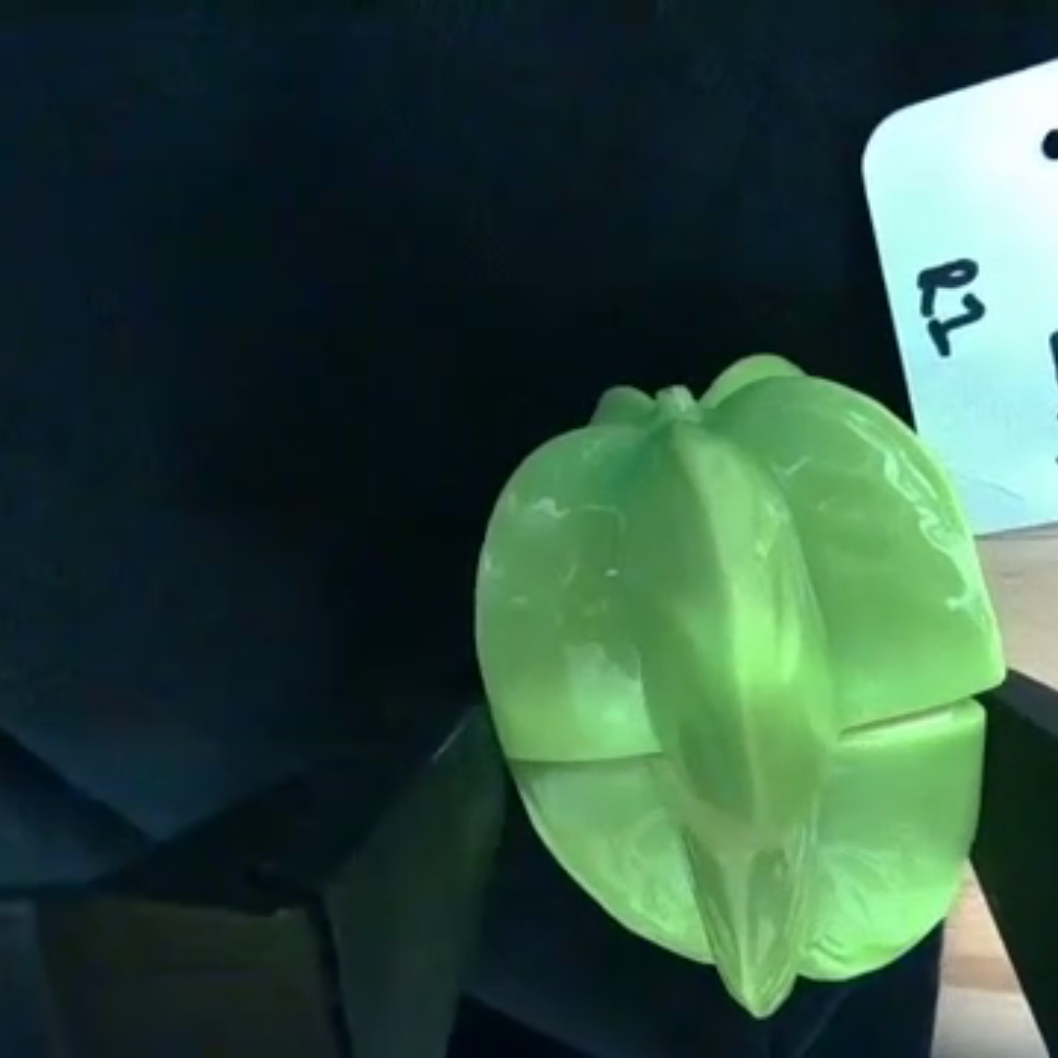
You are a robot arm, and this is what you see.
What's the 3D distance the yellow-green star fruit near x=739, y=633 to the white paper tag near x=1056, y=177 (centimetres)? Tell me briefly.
5.5cm
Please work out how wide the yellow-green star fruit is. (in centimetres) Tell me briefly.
5.0cm or so.
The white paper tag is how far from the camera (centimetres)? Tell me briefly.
It's about 9.3cm away.
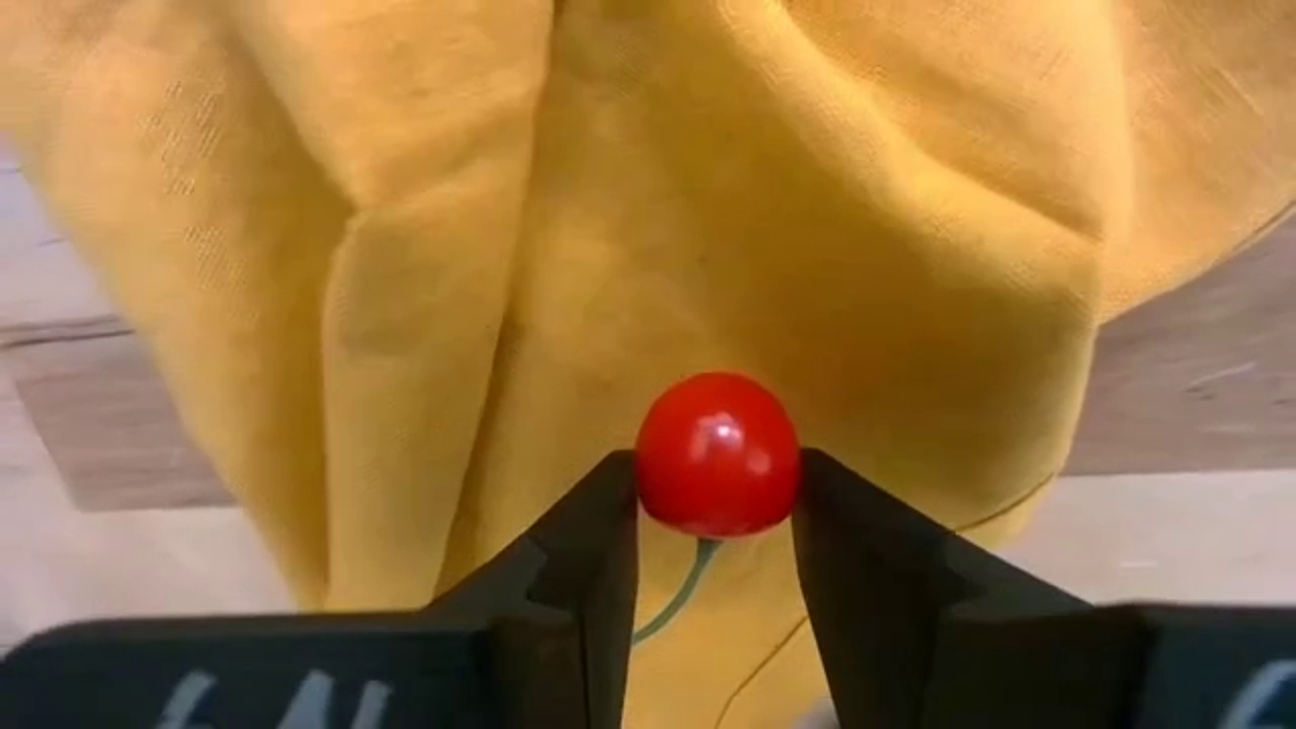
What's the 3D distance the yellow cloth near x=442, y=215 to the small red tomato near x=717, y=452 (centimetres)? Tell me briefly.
4.8cm
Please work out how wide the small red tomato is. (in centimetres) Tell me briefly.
2.4cm or so.
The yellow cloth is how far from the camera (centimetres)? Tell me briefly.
It's about 7.1cm away.
